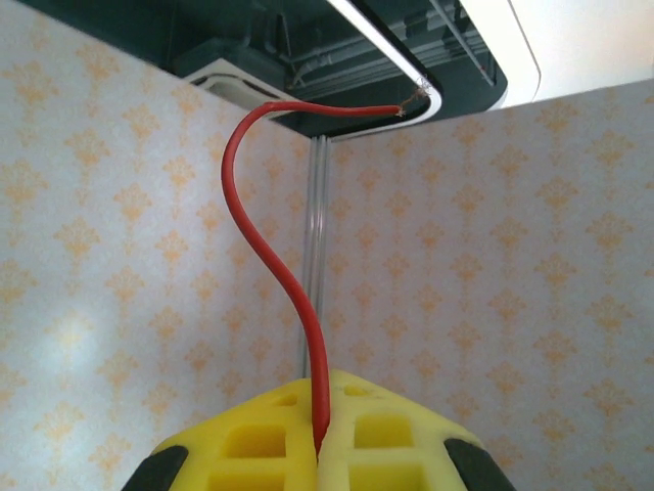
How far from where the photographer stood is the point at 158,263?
63.8cm

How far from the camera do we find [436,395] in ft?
2.428

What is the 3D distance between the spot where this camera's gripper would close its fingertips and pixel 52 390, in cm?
57.5

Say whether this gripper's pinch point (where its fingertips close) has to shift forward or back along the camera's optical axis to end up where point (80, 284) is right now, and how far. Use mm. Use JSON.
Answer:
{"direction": "forward", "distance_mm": 453}

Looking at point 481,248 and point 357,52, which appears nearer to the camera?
point 481,248

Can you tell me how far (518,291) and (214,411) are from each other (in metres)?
0.573

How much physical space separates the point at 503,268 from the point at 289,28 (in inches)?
127.08

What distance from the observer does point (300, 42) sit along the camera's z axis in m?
3.194

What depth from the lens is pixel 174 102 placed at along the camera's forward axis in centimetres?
65.4

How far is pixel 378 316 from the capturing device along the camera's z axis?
32.48 inches

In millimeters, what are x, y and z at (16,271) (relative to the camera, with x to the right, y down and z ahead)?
(-375, 31, 489)

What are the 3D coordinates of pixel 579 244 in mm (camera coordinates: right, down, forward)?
(402, -2, 621)

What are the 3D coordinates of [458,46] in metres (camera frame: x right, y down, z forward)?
(0.996, -1.459, 2.915)

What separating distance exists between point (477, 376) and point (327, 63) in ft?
9.436

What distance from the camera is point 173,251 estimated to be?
25.91 inches

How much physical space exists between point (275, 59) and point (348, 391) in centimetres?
348.2

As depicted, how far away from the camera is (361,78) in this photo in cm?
339.0

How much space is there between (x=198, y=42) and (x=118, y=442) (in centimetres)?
342.5

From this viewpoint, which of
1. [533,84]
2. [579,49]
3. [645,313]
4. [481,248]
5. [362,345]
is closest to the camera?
[645,313]

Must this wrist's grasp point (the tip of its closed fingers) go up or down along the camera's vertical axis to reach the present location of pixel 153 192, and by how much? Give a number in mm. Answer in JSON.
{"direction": "up", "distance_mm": 119}

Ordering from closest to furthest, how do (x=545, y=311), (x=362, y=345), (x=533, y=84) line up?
(x=545, y=311) → (x=362, y=345) → (x=533, y=84)

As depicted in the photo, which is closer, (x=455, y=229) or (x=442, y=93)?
(x=455, y=229)

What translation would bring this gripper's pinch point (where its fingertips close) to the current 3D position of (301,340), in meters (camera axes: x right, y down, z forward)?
(-0.046, 0.175, 0.809)

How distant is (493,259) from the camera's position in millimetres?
698

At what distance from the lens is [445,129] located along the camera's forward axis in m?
0.762

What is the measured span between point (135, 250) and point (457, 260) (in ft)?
1.795

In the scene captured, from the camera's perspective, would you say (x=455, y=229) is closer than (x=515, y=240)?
No
